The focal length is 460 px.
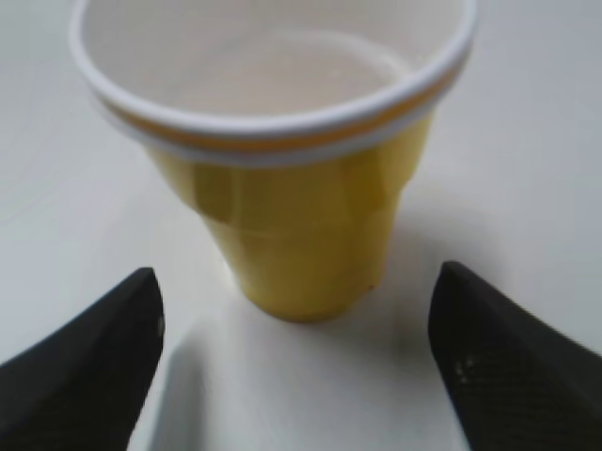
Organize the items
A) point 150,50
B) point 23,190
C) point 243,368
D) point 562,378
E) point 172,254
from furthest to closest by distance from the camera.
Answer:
point 23,190 > point 172,254 > point 243,368 > point 150,50 > point 562,378

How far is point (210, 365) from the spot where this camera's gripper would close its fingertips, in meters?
0.03

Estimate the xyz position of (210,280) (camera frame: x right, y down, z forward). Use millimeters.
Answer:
(-29, 22, 143)

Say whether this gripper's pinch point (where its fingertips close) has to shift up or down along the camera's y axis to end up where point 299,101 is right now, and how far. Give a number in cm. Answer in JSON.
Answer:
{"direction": "up", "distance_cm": 5.1}

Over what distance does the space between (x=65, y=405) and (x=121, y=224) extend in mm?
94

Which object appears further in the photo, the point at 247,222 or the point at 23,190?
the point at 23,190

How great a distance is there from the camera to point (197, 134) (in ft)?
0.21

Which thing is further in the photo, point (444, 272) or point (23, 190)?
point (23, 190)

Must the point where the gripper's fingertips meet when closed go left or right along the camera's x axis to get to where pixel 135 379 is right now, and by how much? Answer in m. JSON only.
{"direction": "left", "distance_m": 0.036}

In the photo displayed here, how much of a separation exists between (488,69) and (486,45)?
0.055 ft

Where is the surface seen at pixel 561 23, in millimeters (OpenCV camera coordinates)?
(115, -83, 207)

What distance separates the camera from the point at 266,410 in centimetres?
11.8

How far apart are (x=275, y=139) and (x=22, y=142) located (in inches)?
6.67

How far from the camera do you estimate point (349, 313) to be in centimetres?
13.3

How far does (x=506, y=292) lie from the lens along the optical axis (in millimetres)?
132

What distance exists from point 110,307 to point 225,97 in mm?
53

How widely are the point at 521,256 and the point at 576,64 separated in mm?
100

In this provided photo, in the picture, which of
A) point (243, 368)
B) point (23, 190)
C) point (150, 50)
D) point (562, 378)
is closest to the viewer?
point (562, 378)

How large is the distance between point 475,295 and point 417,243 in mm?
45

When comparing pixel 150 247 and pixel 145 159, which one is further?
pixel 145 159

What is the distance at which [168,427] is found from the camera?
4.65 inches

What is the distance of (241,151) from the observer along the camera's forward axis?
6.4cm

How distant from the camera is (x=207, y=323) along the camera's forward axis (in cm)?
13.4

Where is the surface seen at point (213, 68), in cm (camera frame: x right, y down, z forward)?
(-2.1, -3.3, 10.9)

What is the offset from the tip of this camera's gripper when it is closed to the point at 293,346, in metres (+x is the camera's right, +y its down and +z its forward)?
(-0.002, 0.013, 0.007)

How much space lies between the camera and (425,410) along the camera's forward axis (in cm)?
11.5

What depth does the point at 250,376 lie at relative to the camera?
12.4 centimetres
